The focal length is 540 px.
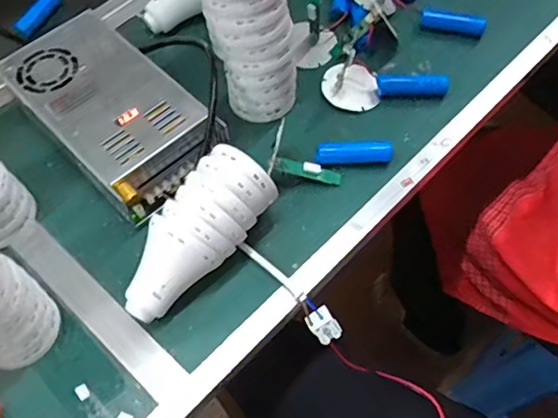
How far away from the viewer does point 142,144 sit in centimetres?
47.5

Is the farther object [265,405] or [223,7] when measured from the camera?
[265,405]

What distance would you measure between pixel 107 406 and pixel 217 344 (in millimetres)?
94

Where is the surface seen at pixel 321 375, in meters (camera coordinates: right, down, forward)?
(0.043, 0.172, 0.541)

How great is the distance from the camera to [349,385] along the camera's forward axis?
537 millimetres

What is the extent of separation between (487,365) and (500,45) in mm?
635

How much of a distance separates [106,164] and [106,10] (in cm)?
26.4

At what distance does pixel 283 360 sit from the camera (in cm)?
54.8

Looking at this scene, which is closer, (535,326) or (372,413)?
(372,413)

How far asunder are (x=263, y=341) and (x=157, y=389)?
0.294 ft

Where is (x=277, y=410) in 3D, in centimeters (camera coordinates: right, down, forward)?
(-0.1, 21.0, 54.5)

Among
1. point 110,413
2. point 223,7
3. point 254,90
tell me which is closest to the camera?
point 110,413

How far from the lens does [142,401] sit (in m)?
0.40

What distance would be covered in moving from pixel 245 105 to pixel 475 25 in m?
0.26

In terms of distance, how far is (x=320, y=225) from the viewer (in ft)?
1.57

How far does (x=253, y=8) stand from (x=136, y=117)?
13.8 centimetres

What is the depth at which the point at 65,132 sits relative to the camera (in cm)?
48.0

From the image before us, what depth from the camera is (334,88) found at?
558 mm

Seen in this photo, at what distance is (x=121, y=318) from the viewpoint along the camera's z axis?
436mm

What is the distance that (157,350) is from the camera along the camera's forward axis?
42.1 cm

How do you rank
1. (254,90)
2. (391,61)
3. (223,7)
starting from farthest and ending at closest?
(391,61)
(254,90)
(223,7)

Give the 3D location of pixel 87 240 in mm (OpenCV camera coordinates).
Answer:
(-171, 29, 482)

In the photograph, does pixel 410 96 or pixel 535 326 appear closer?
pixel 410 96
